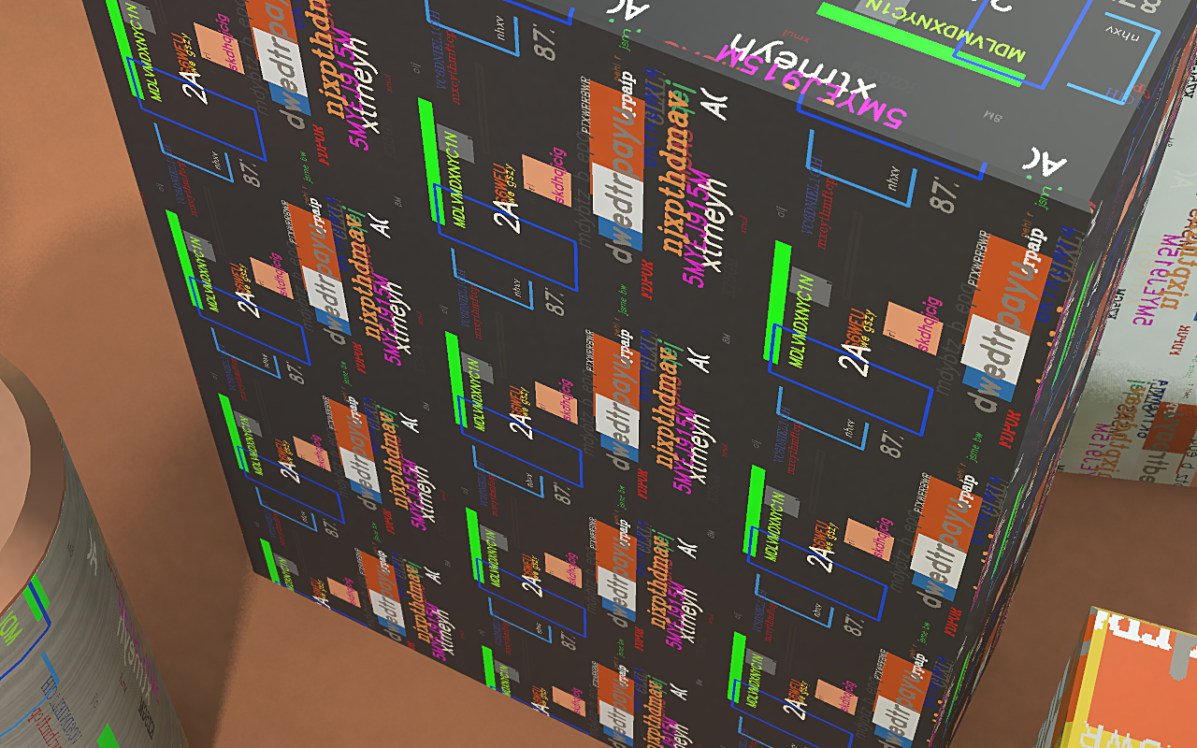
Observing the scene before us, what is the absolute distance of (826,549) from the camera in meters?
0.300

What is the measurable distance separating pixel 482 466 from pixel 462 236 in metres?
0.062

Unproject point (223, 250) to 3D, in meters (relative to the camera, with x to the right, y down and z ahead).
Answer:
(-0.061, -0.020, 0.321)

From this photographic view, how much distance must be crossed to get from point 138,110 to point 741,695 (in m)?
0.145

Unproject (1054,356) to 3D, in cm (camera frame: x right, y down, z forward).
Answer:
(5.7, -0.2, 24.9)

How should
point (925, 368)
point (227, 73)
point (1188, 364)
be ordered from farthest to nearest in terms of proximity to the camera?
point (1188, 364), point (227, 73), point (925, 368)

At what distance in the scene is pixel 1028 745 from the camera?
1.309ft

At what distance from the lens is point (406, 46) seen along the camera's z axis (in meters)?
0.256

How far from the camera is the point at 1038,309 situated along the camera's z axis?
0.235m

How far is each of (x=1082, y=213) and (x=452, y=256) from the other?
10.2 cm

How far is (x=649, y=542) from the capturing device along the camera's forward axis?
32.6 centimetres

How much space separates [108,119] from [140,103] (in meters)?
0.207

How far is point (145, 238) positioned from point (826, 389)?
252 millimetres

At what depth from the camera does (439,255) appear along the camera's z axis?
0.953 ft

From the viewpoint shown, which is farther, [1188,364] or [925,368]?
[1188,364]

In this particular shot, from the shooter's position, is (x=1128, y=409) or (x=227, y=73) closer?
(x=227, y=73)

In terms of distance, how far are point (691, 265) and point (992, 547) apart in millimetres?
63

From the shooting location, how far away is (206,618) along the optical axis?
0.417 m

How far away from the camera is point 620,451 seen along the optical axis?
0.308 m

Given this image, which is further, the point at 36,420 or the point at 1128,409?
the point at 1128,409

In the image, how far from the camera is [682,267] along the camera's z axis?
10.37 inches

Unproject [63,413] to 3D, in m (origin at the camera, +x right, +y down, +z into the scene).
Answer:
(-0.120, 0.009, 0.447)

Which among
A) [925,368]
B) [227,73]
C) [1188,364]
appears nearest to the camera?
[925,368]
